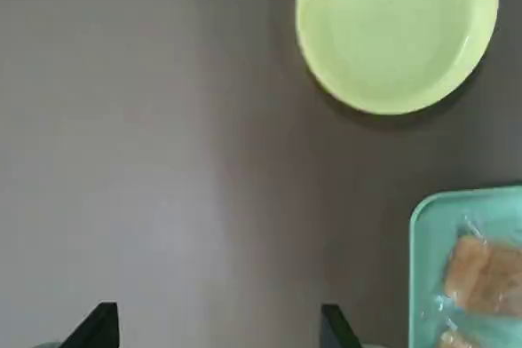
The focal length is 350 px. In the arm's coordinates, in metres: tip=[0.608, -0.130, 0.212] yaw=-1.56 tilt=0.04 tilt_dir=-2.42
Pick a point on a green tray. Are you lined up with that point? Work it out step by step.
Green tray: at (493, 209)
Where the gripper would land: (230, 213)
Gap right in the picture ≈ 0.285 m
Gap up in the picture ≈ 0.002 m
Picture right, in the arm's axes = (cos(yaw), sin(yaw)) = (cos(-1.56), sin(-1.56)) = (0.011, -1.000)
Picture up, in the arm's axes = (-sin(yaw), cos(yaw)) = (1.000, 0.011)
Move = gap right · picture right + gap up · picture up = 0.285 · (0.011, -1.000) + 0.002 · (1.000, 0.011) = (0.005, -0.285) m
New position = tip + move = (0.608, -0.130) + (0.005, -0.285) = (0.613, -0.415) m
Length of the move = √(0.005² + (-0.285)²) = 0.285 m
Lined up (within 0.02 m)? 0.285 ≥ 0.02, so no
